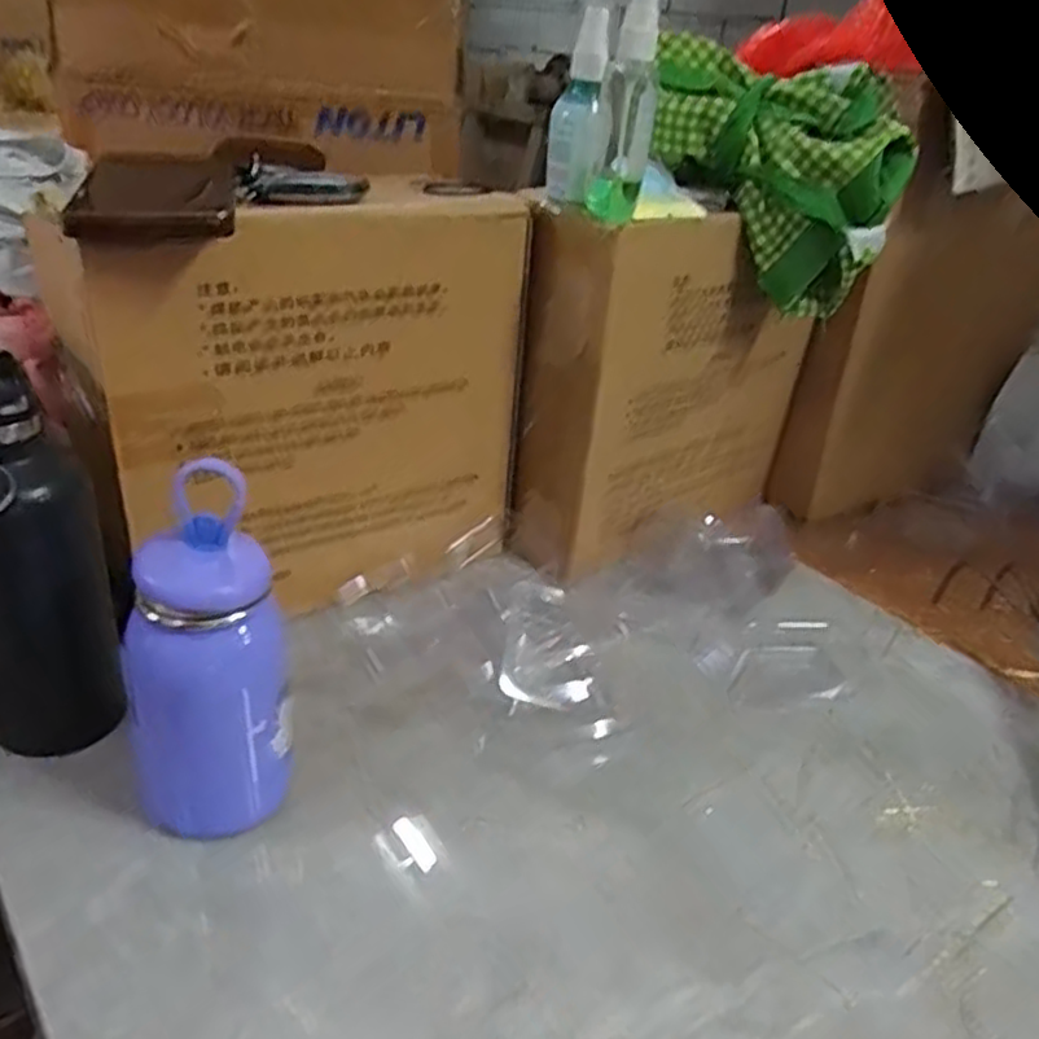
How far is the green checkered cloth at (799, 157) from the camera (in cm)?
62.5
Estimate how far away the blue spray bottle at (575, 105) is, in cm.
57.1
